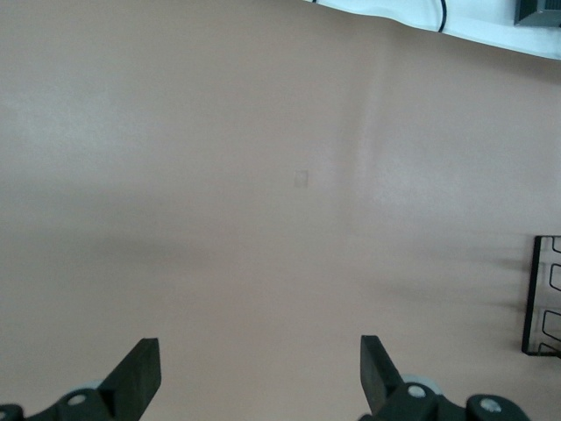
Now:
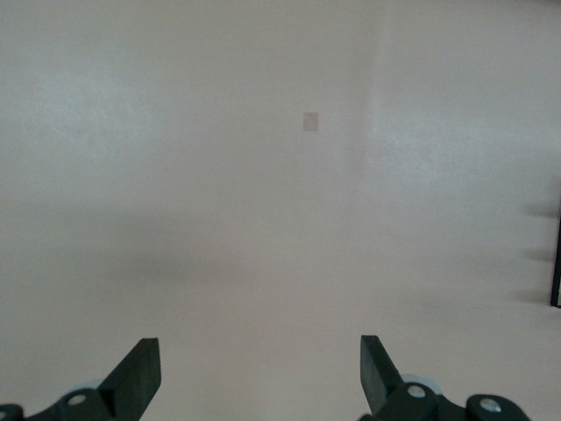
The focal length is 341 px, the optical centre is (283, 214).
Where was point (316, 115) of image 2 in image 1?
[306, 172]
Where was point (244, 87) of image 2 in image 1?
[237, 144]
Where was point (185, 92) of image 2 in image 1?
[178, 148]
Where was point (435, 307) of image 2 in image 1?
[416, 353]
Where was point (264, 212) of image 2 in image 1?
[254, 265]
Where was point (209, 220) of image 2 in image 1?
[200, 273]
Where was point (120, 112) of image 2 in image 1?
[112, 166]
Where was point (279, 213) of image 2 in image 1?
[269, 266]
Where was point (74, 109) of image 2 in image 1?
[65, 162]
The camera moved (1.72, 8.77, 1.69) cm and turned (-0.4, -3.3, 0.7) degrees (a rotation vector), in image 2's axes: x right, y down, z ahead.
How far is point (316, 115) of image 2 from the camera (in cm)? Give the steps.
In image 1: (306, 172)
Lens distortion: small
Corrected for the turn = (306, 172) rotated by (0.4, 3.3, -0.7) degrees = (325, 169)
Shift in y = 169 − 115 = 54 px
Pixels from centre = 169 − 214 = -45 px
Depth = (focal length × move down − pixels from centre × move ahead) / shift = (341 × 8.77 − (-45) × 1.69) / 54 = (2990.57 − (-76.05)) / 54 = 3066.62 / 54 = 56.8 cm
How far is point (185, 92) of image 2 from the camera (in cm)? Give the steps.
In image 1: (178, 148)
Lens distortion: small
Corrected for the turn = (178, 148) rotated by (0.4, 3.3, -0.7) degrees = (198, 148)
Shift in y = 148 − 92 = 56 px
Pixels from centre = 148 − 214 = -66 px
Depth = (focal length × move down − pixels from centre × move ahead) / shift = (341 × 8.77 − (-66) × 1.69) / 56 = (2990.57 − (-111.54)) / 56 = 3102.11 / 56 = 55.4 cm
